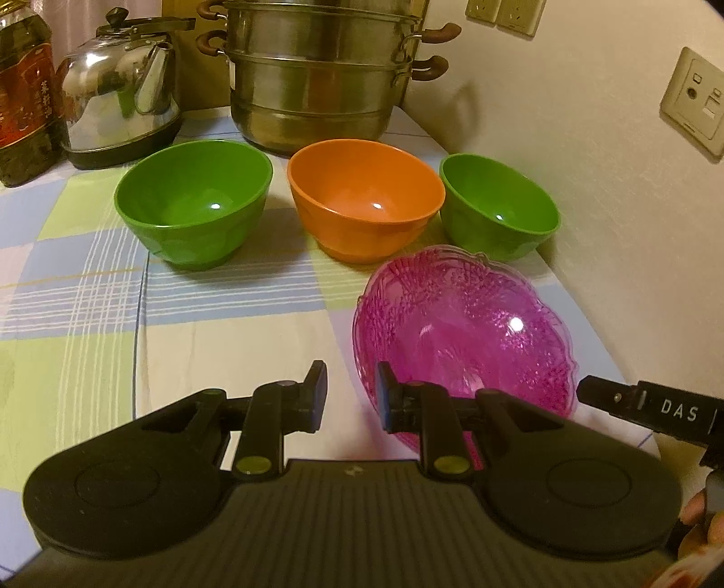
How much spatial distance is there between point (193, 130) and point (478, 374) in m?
0.557

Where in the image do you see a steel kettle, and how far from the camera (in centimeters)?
[118,91], 33.0 centimeters

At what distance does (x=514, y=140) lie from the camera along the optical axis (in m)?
0.421

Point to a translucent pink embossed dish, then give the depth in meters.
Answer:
(462, 330), 0.288 meters

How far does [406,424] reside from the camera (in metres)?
0.097

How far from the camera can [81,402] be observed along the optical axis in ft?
0.635

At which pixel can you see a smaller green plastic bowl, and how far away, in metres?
[498,206], 0.396 metres

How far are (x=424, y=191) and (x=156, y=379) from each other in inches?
11.94

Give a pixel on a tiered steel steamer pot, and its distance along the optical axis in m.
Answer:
[317,77], 0.363 m

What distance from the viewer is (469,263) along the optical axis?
11.57 inches

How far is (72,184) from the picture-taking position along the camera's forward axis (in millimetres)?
361

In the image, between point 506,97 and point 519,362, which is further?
point 506,97

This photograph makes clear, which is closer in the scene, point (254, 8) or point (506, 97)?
point (254, 8)

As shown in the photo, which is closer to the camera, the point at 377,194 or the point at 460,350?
the point at 460,350

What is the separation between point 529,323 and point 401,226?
14.3cm

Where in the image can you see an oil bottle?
(23, 91)

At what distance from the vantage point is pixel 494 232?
304 mm

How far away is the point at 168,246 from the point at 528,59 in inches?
19.73

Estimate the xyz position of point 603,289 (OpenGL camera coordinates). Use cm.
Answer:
(29.4, -0.3, -31.9)

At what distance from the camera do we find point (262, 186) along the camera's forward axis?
267 mm

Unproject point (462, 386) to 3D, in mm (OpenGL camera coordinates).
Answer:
(89, -81, -258)

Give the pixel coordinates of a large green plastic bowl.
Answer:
[195,204]

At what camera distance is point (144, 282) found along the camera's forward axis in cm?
27.9
